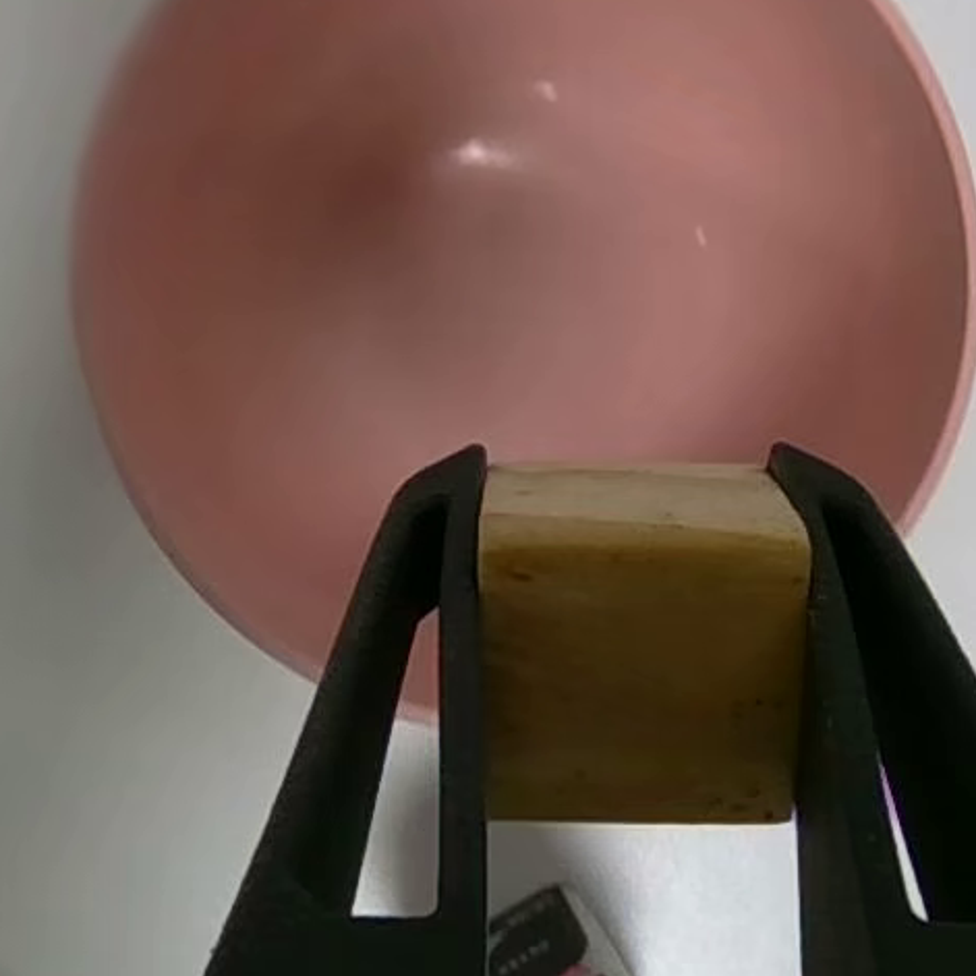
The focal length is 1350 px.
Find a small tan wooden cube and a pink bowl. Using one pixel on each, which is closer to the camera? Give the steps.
Small tan wooden cube: at (643, 556), depth ≈ 10.2 cm
Pink bowl: at (523, 199), depth ≈ 28.4 cm
Comparison: 10.2 < 28.4
Closer to the camera: small tan wooden cube
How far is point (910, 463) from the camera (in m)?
0.230
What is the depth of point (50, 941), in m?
0.285
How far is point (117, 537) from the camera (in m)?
0.286
